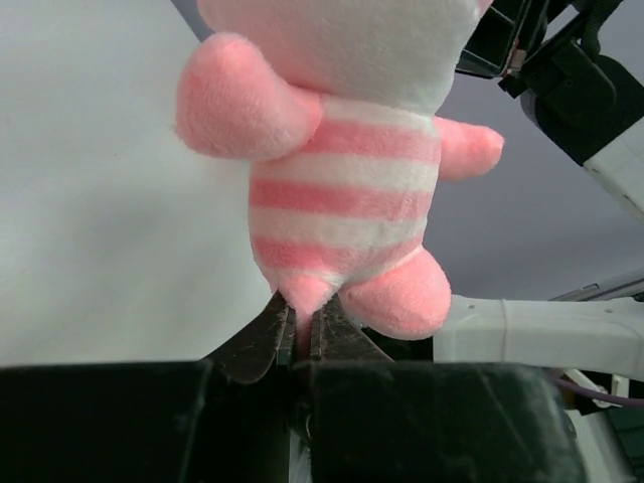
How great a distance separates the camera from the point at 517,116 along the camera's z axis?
0.571 meters

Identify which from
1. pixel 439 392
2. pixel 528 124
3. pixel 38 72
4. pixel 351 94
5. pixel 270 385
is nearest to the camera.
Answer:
pixel 439 392

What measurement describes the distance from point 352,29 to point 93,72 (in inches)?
15.01

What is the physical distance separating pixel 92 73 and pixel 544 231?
0.654 m

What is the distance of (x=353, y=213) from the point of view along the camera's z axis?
0.405 feet

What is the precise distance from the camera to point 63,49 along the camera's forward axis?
0.365 meters

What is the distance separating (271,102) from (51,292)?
24.3cm

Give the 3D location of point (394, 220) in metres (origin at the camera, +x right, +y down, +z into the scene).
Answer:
(0.023, -0.009, 0.129)

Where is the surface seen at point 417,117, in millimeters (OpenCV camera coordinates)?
(29, -41, 124)

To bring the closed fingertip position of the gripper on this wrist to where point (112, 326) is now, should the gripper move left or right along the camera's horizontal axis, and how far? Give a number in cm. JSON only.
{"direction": "left", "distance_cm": 15.1}

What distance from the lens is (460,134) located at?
14.9 centimetres

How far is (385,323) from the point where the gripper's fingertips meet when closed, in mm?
32

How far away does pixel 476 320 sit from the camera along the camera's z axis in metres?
0.373

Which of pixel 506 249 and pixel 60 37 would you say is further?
pixel 506 249

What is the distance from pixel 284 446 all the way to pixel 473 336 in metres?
0.324

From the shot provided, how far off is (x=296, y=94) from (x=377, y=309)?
0.074 m

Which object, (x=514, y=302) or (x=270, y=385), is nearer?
(x=270, y=385)

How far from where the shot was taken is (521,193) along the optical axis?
0.617 meters

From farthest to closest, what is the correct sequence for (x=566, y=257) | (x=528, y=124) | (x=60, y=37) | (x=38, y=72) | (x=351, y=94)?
(x=566, y=257) → (x=528, y=124) → (x=60, y=37) → (x=38, y=72) → (x=351, y=94)

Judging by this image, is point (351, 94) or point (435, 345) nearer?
point (351, 94)

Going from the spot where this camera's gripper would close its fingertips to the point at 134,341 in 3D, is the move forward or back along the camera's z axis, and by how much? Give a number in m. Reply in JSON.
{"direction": "forward", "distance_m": 0.148}

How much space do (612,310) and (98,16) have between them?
601 mm

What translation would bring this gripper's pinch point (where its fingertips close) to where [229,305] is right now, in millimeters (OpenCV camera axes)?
(-90, 42, 246)

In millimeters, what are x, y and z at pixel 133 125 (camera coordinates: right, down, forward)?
(-194, -124, 396)

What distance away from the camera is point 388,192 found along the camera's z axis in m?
0.125

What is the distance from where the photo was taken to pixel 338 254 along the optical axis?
0.125 meters

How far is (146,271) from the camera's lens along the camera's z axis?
1.092 ft
